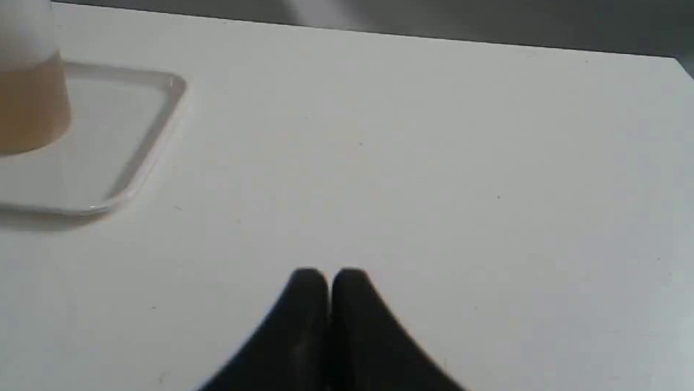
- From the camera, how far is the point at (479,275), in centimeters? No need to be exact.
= 41
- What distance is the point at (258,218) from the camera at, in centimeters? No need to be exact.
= 43
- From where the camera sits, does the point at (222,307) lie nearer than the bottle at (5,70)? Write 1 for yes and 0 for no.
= 1
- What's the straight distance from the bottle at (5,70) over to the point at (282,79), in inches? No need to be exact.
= 10
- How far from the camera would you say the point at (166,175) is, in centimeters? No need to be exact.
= 45
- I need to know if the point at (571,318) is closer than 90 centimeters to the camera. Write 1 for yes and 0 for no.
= 1
